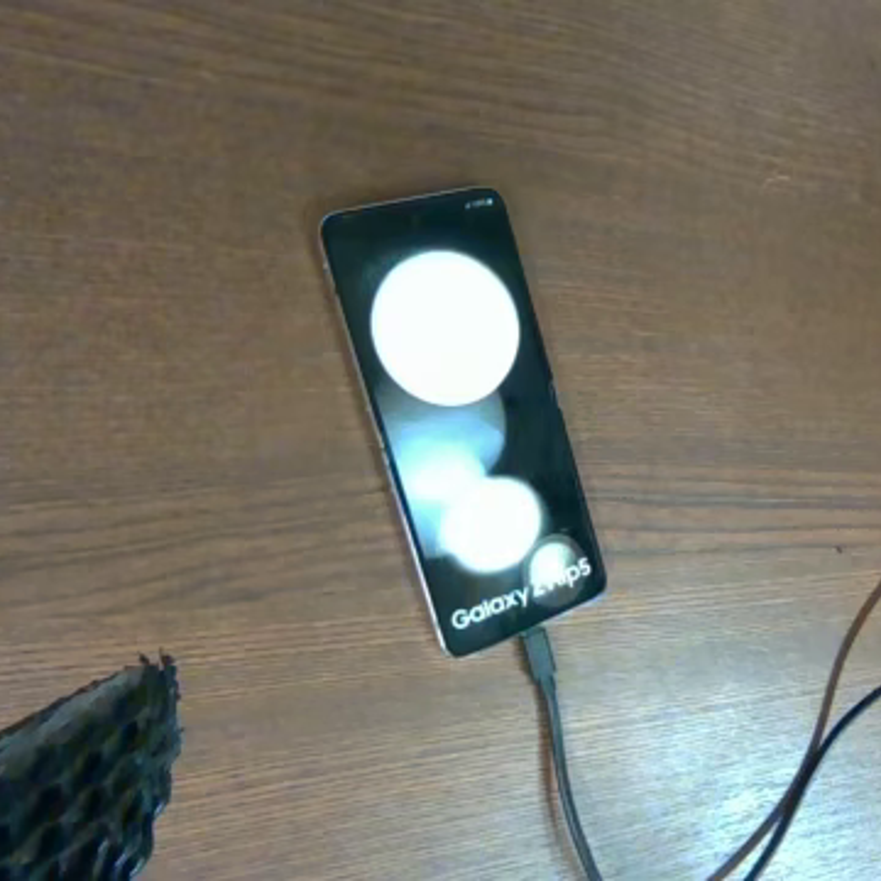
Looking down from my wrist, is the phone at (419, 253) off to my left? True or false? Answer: True.
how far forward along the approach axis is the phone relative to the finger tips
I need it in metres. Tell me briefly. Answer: About 0.22m, forward only.
